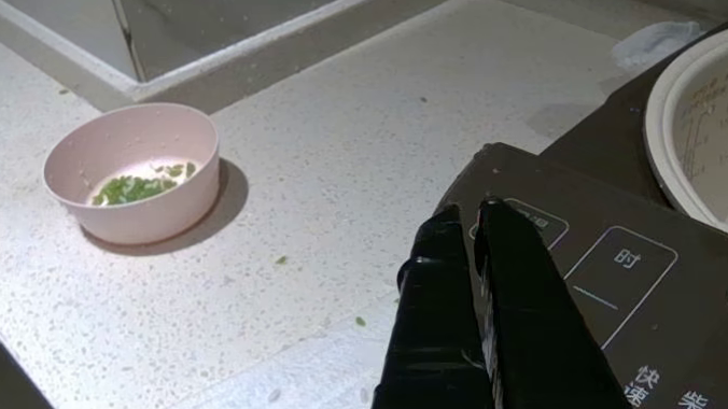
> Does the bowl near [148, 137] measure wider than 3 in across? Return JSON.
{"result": true}
